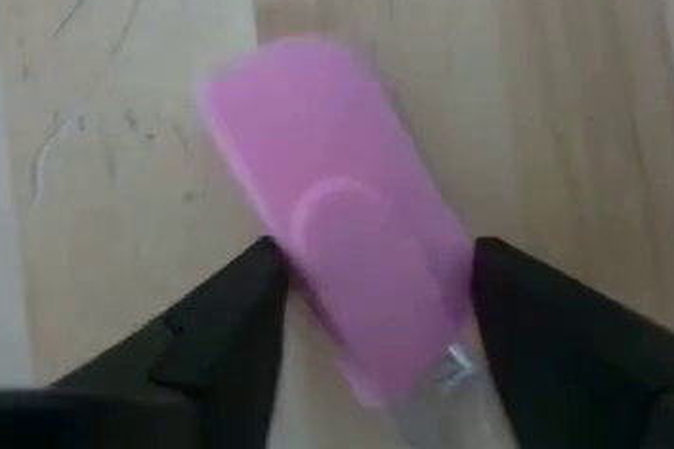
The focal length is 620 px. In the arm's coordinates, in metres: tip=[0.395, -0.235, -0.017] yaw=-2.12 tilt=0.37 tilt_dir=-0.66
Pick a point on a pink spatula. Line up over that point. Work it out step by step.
Pink spatula: at (329, 199)
Going straight down, the gripper lands at: (381, 264)
Gap right in the image ≈ -0.010 m
Gap up in the image ≈ 0.012 m
Image right, in the arm's axes = (cos(yaw), sin(yaw)) = (cos(-2.12), sin(-2.12)) = (-0.522, -0.853)
Image up, in the arm's axes = (-sin(yaw), cos(yaw)) = (0.853, -0.522)
Move = gap right × image right + gap up × image up = -0.010 × (-0.522, -0.853) + 0.012 × (0.853, -0.522) = (0.015, 0.002) m
New position = tip + move = (0.395, -0.235) + (0.015, 0.002) = (0.410, -0.233) m
Length of the move = √(0.015² + 0.002²) = 0.015 m
Lined up to begin with (within 0.02 m)? 0.015 < 0.02, so yes
